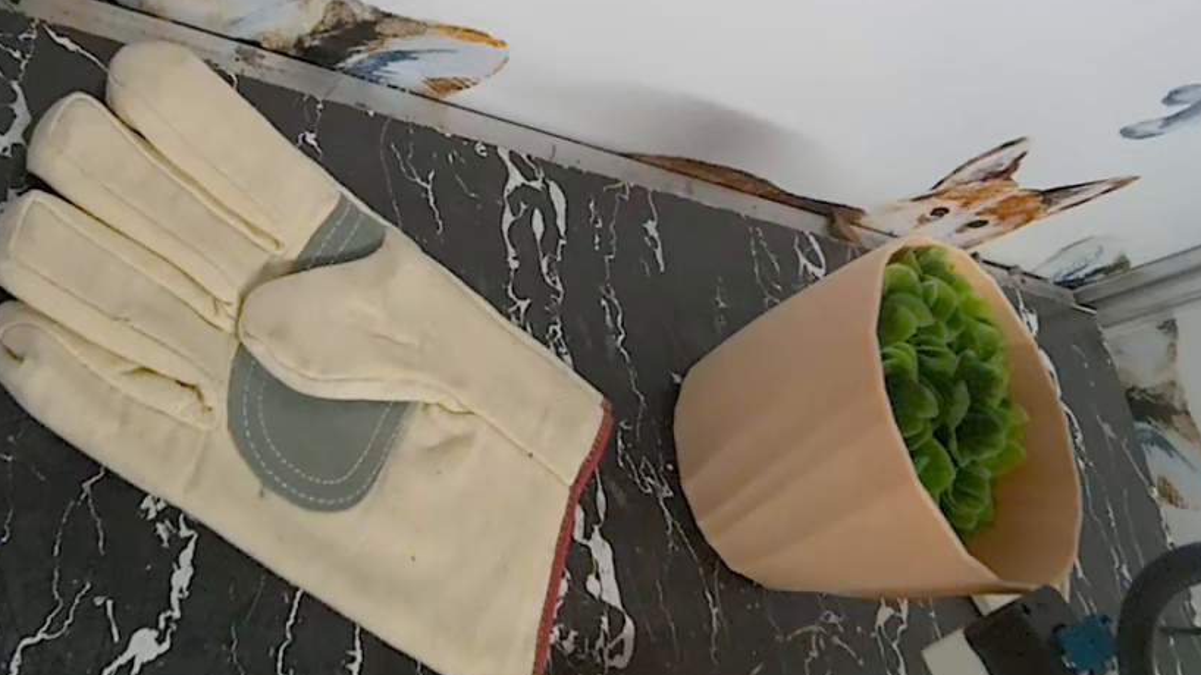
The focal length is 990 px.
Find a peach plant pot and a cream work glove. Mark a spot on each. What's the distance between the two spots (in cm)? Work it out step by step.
Peach plant pot: pixel (814, 511), depth: about 38.1 cm
Cream work glove: pixel (226, 333), depth: about 34.0 cm
Offset across the image: about 22.8 cm
Depth offset = 38.1 - 34.0 = 4.1 cm
Straight-line distance = sqrt(offset across the image^2 + depth offset^2) = sqrt(22.8^2 + 4.1^2) = 23.2 cm
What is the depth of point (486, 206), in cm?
44.7
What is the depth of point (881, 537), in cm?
36.6
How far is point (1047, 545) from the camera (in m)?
0.40
